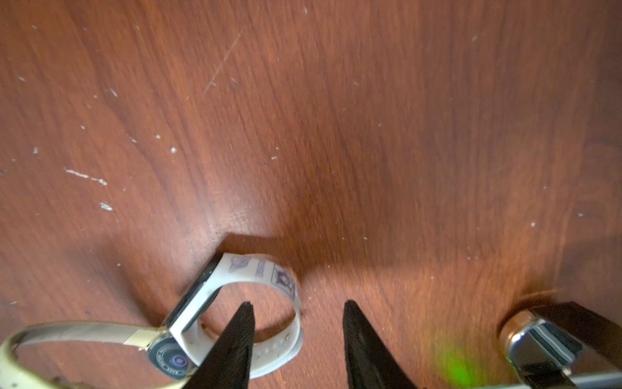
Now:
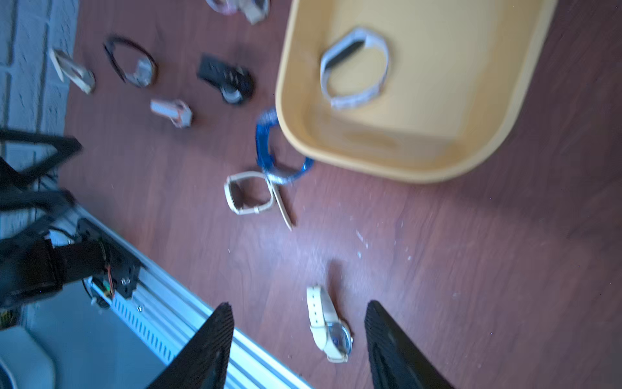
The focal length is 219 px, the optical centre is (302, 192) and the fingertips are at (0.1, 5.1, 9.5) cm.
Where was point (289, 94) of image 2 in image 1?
out of view
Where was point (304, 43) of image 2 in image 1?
out of view
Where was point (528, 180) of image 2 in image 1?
out of view
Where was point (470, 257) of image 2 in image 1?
[251, 67]
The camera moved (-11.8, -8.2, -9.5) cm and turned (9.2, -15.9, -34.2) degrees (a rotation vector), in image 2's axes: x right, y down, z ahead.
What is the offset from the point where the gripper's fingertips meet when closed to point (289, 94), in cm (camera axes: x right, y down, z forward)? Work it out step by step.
Match in image 1: out of view, so can't triangulate
Estimated depth ≈ 19.5 cm
Right of the camera ≈ -1.2 cm
Down from the camera ≈ -8.1 cm
Offset = (right, down, depth) - fingertips = (-1.2, -8.1, 19.5) - (0.1, 5.1, 9.5) = (-1.3, -13.2, 10.0) cm
Between the fingers? no
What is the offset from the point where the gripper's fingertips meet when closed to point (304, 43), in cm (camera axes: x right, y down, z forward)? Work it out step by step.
Match in image 1: out of view, so can't triangulate
Estimated depth ≈ 20.0 cm
Right of the camera ≈ 0.2 cm
Down from the camera ≈ -12.7 cm
Offset = (right, down, depth) - fingertips = (0.2, -12.7, 20.0) - (0.1, 5.1, 9.5) = (0.1, -17.8, 10.5) cm
Between the fingers? no
